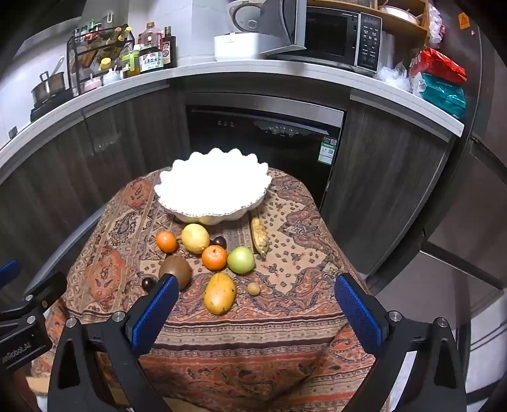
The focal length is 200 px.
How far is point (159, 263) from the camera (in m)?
0.353
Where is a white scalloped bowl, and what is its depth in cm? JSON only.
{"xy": [212, 187], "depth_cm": 52.4}
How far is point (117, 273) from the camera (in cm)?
31.7
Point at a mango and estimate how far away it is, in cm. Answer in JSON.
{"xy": [219, 293], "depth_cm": 28.3}
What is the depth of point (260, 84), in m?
0.491
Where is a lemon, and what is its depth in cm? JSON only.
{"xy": [195, 238], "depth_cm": 34.9}
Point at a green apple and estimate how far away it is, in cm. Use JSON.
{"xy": [241, 260], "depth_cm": 32.8}
